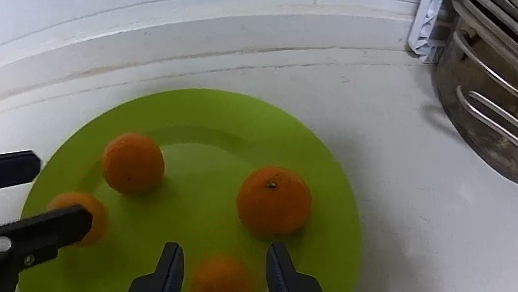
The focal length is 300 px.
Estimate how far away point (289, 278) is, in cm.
9.2
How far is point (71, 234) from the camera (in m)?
0.116
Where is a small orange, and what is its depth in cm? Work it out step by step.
Location: (134, 164)
Endpoints: (132, 132), (132, 194)
Size in pixels = 194 - 132 = 62 px
Physical size ~ 3.8 cm
Distance = focal length * physical size / size in pixels = 300 * 3.8 / 62 = 18.4 cm
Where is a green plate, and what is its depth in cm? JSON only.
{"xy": [213, 138], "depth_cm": 22.1}
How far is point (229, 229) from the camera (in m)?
0.183
